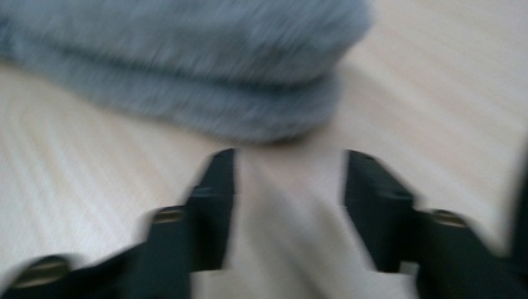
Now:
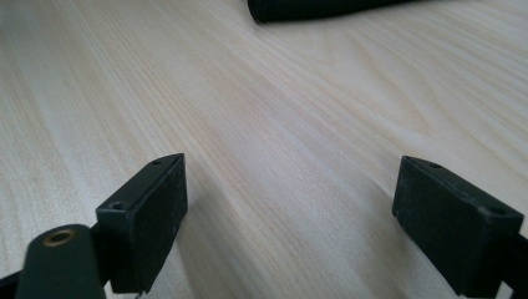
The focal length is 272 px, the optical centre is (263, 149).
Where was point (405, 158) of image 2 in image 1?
on the gripper
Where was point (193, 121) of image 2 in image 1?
hidden
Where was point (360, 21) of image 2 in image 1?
out of view
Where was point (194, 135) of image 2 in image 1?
hidden
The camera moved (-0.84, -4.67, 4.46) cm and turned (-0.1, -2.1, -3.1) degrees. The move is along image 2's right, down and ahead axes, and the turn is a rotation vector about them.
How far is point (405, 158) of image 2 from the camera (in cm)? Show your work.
In image 1: it moves with the camera, so can't triangulate
Depth by eye ≈ 8.3 cm
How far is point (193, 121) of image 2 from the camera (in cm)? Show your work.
In image 1: hidden, so can't triangulate
Depth by eye ≈ 12.5 cm
